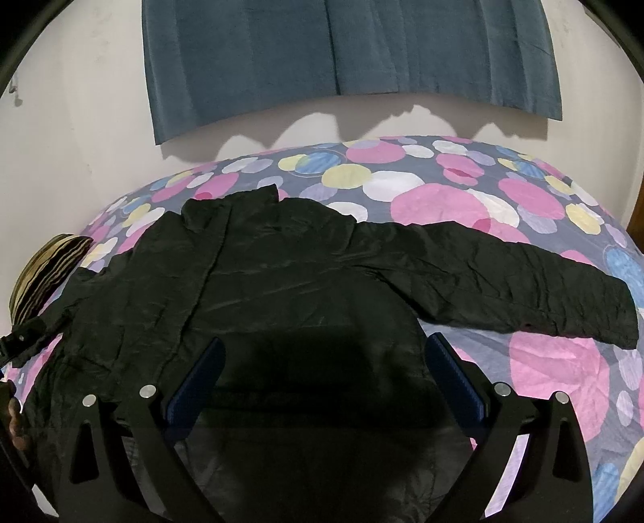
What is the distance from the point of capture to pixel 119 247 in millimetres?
418

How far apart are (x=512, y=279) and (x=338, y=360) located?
20.1cm

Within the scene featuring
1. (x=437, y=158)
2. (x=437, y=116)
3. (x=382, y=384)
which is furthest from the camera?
(x=437, y=116)

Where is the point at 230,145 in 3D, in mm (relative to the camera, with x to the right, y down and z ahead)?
(-332, -431, 732)

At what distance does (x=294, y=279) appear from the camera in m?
0.255

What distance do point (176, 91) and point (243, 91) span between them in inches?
9.14

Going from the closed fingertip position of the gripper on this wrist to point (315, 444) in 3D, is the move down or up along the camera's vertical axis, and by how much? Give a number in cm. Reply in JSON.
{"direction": "down", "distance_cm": 7.5}

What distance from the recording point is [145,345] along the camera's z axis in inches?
8.01

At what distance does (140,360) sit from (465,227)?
1.350ft

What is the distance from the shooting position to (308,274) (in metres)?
0.257

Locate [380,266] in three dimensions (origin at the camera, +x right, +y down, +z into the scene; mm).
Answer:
(54, -4, 241)

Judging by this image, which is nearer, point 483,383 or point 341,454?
point 483,383

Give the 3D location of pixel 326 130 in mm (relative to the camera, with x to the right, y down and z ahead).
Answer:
(2, -449, 705)

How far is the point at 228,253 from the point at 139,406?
0.906ft

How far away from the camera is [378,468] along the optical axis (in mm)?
113

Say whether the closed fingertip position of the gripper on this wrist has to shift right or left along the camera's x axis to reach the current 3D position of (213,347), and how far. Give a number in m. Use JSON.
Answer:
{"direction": "left", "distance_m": 0.051}

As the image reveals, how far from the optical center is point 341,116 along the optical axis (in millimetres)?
672

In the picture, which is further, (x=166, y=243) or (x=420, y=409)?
(x=166, y=243)

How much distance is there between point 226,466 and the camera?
12.1cm

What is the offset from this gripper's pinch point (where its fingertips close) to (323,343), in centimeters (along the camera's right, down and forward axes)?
(-0.3, 2.2, 6.0)

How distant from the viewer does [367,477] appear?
109 millimetres

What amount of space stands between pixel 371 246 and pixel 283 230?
121mm

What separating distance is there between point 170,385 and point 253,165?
0.599m

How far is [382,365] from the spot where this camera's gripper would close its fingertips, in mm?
66

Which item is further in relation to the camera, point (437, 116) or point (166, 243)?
point (437, 116)

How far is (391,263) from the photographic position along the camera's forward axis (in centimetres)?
24.2

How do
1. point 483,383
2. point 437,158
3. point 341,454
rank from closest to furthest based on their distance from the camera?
1. point 483,383
2. point 341,454
3. point 437,158
